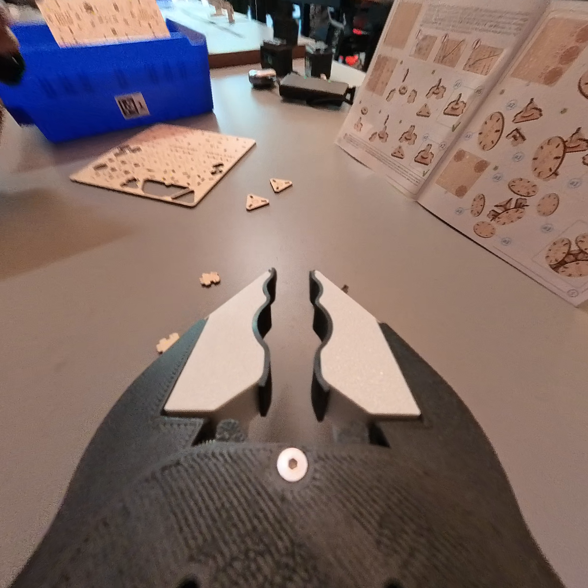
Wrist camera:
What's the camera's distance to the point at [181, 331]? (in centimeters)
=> around 19.3 centimeters
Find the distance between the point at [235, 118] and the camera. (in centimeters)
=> around 44.4 centimeters
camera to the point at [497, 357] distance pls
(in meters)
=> around 0.185 meters
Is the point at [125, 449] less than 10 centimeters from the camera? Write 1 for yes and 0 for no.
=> 1
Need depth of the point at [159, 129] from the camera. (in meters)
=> around 0.405 meters
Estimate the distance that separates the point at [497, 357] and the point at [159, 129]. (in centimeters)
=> around 53.7 centimeters
